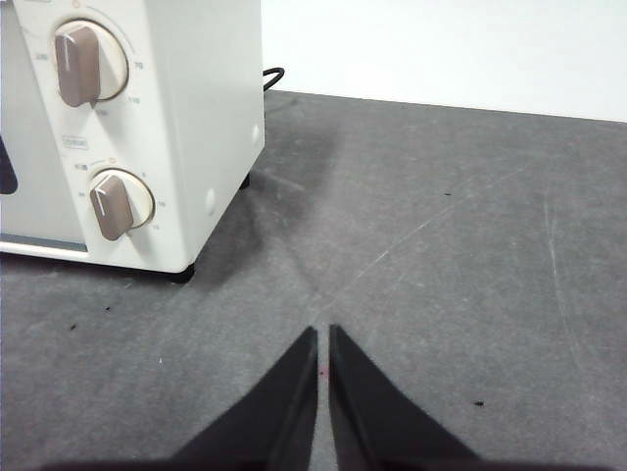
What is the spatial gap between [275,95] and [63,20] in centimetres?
47.8

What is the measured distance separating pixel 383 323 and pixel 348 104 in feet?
1.442

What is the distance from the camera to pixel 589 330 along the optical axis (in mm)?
294

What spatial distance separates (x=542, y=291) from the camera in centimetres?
32.3

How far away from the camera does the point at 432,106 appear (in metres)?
0.665

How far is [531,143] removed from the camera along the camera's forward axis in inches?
22.04

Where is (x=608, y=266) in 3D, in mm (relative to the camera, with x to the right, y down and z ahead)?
(229, 26, 353)

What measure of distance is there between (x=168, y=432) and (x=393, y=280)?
178 mm

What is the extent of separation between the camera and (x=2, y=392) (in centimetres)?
23.2

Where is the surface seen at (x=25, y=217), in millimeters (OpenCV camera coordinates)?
(-183, -10, 274)

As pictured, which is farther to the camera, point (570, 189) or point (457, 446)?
point (570, 189)

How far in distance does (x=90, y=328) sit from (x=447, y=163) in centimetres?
38.7

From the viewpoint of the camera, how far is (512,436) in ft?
0.749

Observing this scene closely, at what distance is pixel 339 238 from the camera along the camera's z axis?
0.365 meters

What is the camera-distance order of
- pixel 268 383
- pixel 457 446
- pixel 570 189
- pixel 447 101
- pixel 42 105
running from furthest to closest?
pixel 447 101 → pixel 570 189 → pixel 42 105 → pixel 268 383 → pixel 457 446

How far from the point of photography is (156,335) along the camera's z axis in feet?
0.888

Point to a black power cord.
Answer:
[281,72]

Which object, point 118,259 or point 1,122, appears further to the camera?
point 118,259
